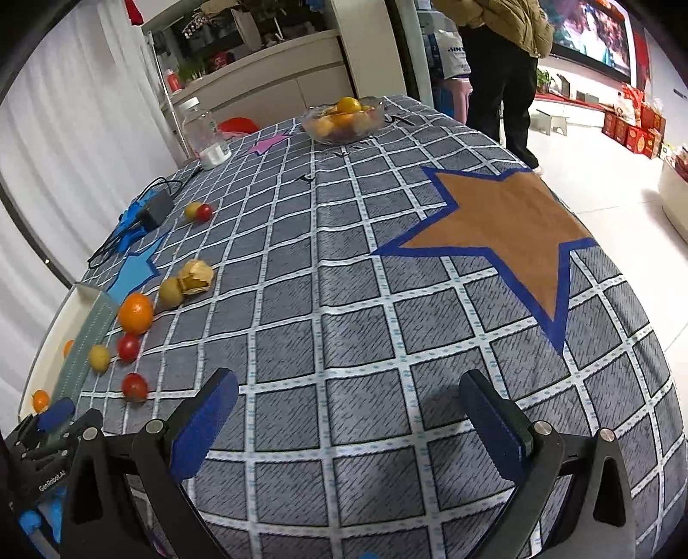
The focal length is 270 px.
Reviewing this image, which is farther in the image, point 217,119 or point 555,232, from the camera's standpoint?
point 217,119

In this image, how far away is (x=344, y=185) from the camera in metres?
0.255

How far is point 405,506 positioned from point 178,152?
1.878 meters

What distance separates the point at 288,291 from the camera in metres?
0.178

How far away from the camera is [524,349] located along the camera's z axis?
112 millimetres

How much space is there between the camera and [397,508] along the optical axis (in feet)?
0.276

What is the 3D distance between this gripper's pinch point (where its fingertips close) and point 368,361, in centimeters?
1.3

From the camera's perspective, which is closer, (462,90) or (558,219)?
(558,219)

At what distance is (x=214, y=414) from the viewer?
8.6cm

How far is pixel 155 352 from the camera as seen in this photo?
0.569ft

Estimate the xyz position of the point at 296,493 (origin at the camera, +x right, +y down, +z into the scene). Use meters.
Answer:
(-0.022, 0.093, 0.096)

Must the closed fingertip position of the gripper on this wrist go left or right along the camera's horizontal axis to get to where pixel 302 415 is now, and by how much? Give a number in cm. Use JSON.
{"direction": "left", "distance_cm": 2.1}

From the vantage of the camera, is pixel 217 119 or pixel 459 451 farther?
pixel 217 119

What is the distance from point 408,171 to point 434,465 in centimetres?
25.1

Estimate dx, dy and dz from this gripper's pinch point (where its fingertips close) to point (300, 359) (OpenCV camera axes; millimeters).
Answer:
(-25, 0, 14)

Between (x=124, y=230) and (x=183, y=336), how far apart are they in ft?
1.127

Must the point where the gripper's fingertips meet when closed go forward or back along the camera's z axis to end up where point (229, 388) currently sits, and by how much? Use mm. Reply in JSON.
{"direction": "back", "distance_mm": 25}

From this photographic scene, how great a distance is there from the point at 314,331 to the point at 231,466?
0.091 m

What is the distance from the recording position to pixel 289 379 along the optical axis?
0.137 metres

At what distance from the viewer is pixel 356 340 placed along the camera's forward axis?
14.4 centimetres

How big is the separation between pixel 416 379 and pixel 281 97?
168.5 cm

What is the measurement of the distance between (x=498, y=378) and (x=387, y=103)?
555 millimetres

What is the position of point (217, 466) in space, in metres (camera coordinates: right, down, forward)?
(-0.067, 0.093, 0.109)

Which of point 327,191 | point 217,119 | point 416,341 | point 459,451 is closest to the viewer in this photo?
point 459,451

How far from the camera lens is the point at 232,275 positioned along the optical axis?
0.675 ft

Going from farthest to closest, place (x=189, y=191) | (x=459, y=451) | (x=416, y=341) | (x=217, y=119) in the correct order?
(x=217, y=119) > (x=189, y=191) > (x=416, y=341) > (x=459, y=451)

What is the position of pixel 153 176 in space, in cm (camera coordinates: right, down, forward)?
(-109.9, -67.7, 113.9)
